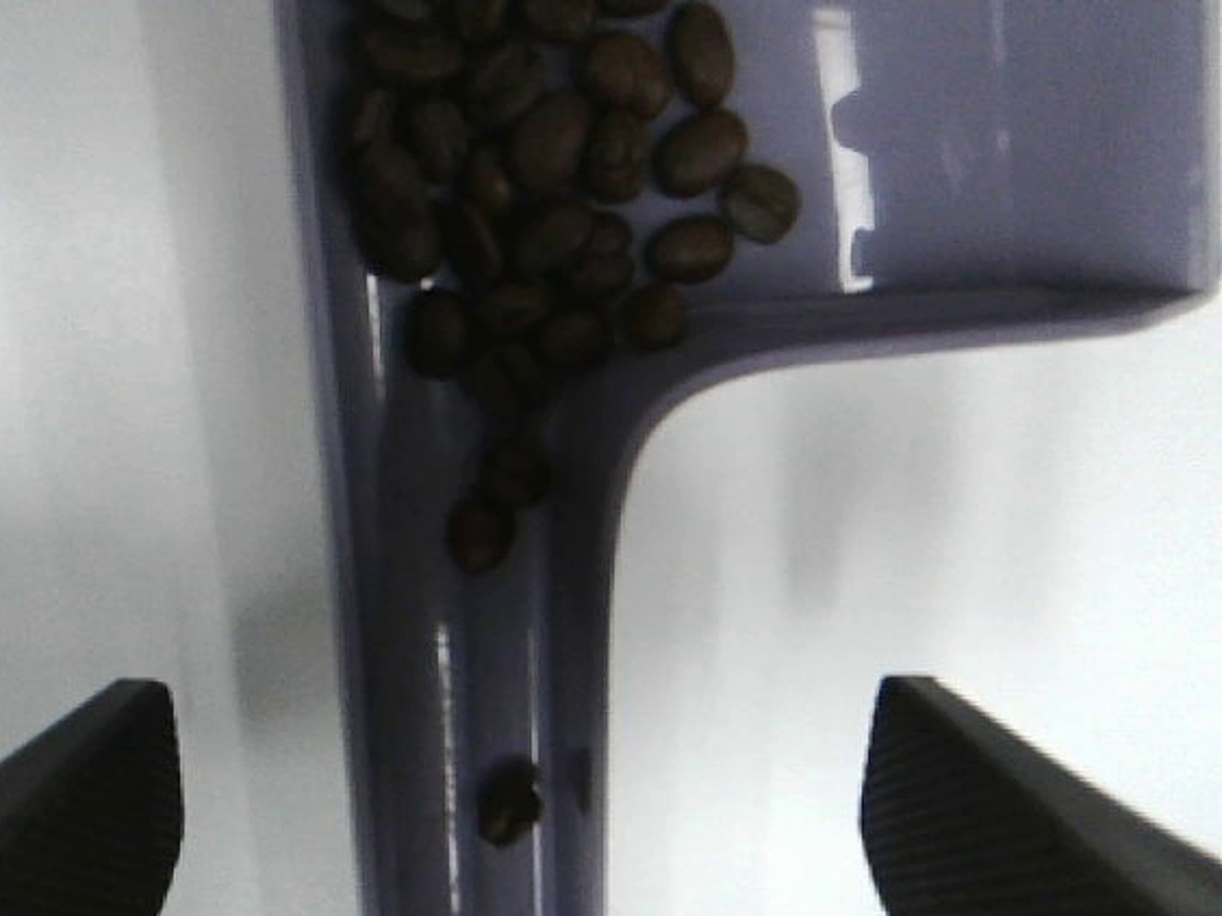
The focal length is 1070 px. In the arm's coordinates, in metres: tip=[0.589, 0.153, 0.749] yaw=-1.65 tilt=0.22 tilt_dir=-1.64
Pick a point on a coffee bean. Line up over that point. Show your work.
Coffee bean: pixel (550, 174)
Spot straight below the gripper: (466, 614)
Offset right in the picture ≈ 0.011 m
Offset up in the picture ≈ 0.060 m
Picture right, in the arm's axes = (cos(yaw), sin(yaw)) = (cos(-1.65), sin(-1.65)) = (-0.079, -0.997)
Picture up, in the arm's axes = (-sin(yaw), cos(yaw)) = (0.997, -0.079)
Move = offset right * picture right + offset up * picture up = 0.011 * (-0.079, -0.997) + 0.060 * (0.997, -0.079) = (0.059, -0.016) m
Target = tip + move = (0.589, 0.153) + (0.059, -0.016) = (0.648, 0.137) m
Distance to move = sqrt(0.059^2 + (-0.016)^2) = 0.061 m
Lined up before moving (within 0.02 m)? 0.061 >= 0.02, so no
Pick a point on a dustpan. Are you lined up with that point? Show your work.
Dustpan: pixel (485, 435)
Spot straight below the gripper: (466, 614)
Offset right in the picture ≈ 0.003 m
Offset up in the picture ≈ 0.026 m
Picture right, in the arm's axes = (cos(yaw), sin(yaw)) = (cos(-1.65), sin(-1.65)) = (-0.079, -0.997)
Picture up, in the arm's axes = (-sin(yaw), cos(yaw)) = (0.997, -0.079)
Move = offset right * picture right + offset up * picture up = 0.003 * (-0.079, -0.997) + 0.026 * (0.997, -0.079) = (0.026, -0.005) m
Target = tip + move = (0.589, 0.153) + (0.026, -0.005) = (0.615, 0.148) m
Distance to move = sqrt(0.026^2 + (-0.005)^2) = 0.026 m
Lined up (within 0.02 m)? 0.026 >= 0.02, so no
